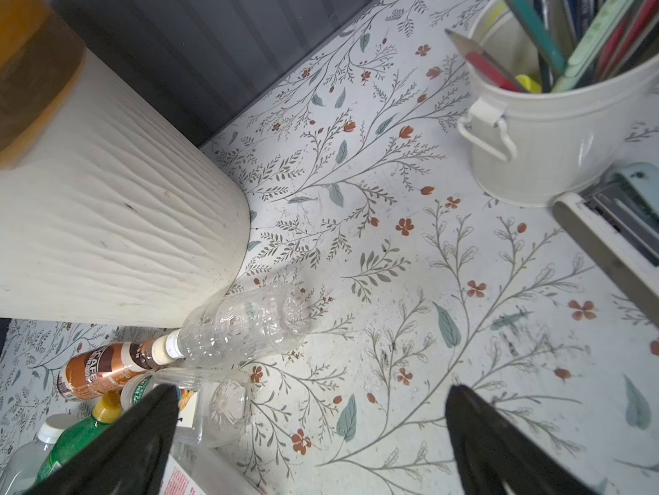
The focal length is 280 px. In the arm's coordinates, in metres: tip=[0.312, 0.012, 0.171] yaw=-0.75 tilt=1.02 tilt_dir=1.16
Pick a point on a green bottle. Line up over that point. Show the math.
Green bottle: at (89, 428)
Where the gripper would land: (405, 393)
Error right in the picture ≈ -0.364 m
Error up in the picture ≈ -0.033 m
Picture right, in the arm's axes = (cos(yaw), sin(yaw)) = (cos(-0.75), sin(-0.75)) = (0.732, -0.682)
Picture up, in the arm's axes = (-sin(yaw), cos(yaw)) = (0.682, 0.732)
Move = error right × picture right + error up × picture up = -0.364 × (0.732, -0.682) + (-0.033) × (0.682, 0.732) = (-0.289, 0.224) m
Target = tip + move = (0.312, 0.012) + (-0.289, 0.224) = (0.023, 0.236) m
Distance to move = √((-0.289)² + 0.224²) = 0.366 m
Lined up already (within 0.02 m)? 0.366 ≥ 0.02, so no
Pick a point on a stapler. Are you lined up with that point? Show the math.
Stapler: at (632, 220)
Where the gripper would land: (405, 393)
Error right in the picture ≈ 0.157 m
Error up in the picture ≈ 0.089 m
Picture right, in the arm's axes = (cos(yaw), sin(yaw)) = (cos(-0.75), sin(-0.75)) = (0.732, -0.682)
Picture up, in the arm's axes = (-sin(yaw), cos(yaw)) = (0.682, 0.732)
Move = error right × picture right + error up × picture up = 0.157 × (0.732, -0.682) + 0.089 × (0.682, 0.732) = (0.176, -0.042) m
Target = tip + move = (0.312, 0.012) + (0.176, -0.042) = (0.488, -0.030) m
Distance to move = √(0.176² + (-0.042)²) = 0.181 m
Lined up (within 0.02 m)? 0.181 ≥ 0.02, so no
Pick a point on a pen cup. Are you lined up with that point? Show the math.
Pen cup: at (545, 141)
Where the gripper would land: (405, 393)
Error right in the picture ≈ 0.115 m
Error up in the picture ≈ 0.120 m
Picture right, in the arm's axes = (cos(yaw), sin(yaw)) = (cos(-0.75), sin(-0.75)) = (0.732, -0.682)
Picture up, in the arm's axes = (-sin(yaw), cos(yaw)) = (0.682, 0.732)
Move = error right × picture right + error up × picture up = 0.115 × (0.732, -0.682) + 0.120 × (0.682, 0.732) = (0.166, 0.009) m
Target = tip + move = (0.312, 0.012) + (0.166, 0.009) = (0.478, 0.021) m
Distance to move = √(0.166² + 0.009²) = 0.166 m
Lined up (within 0.02 m)? 0.166 ≥ 0.02, so no
